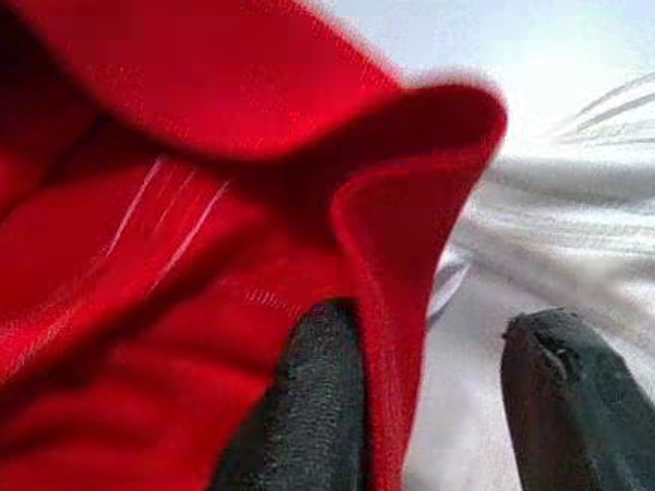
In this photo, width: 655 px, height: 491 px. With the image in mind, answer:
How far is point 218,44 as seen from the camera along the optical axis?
0.130 meters

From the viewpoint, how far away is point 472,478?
0.143m

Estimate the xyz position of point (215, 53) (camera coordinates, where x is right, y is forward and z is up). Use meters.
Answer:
(-0.022, 0.129, 0.039)

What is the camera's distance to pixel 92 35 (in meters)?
0.115

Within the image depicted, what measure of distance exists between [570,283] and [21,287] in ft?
0.451

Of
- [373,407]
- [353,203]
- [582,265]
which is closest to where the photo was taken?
[373,407]

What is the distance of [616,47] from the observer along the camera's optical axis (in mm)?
276

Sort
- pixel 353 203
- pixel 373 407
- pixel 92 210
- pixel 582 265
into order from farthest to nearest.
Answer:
1. pixel 582 265
2. pixel 92 210
3. pixel 353 203
4. pixel 373 407

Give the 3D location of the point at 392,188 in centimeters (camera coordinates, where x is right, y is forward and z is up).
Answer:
(1.0, 9.3, 0.9)

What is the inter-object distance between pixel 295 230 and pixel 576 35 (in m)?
0.232

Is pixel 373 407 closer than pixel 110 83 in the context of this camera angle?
Yes

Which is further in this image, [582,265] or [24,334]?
[582,265]

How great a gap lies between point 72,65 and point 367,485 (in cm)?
8.8

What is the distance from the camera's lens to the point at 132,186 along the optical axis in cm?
12.2

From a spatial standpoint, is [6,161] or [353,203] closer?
[353,203]

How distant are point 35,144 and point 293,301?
5.9cm

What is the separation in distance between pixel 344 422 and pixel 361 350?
0.013 metres

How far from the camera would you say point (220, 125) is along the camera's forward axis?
124 millimetres

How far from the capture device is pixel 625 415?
2.54 inches

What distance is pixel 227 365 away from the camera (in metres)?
0.110

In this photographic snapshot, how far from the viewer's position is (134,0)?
4.78 inches

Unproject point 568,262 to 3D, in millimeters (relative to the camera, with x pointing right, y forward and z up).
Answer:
(73, 179, -5)

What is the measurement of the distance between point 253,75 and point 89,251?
4.8 centimetres
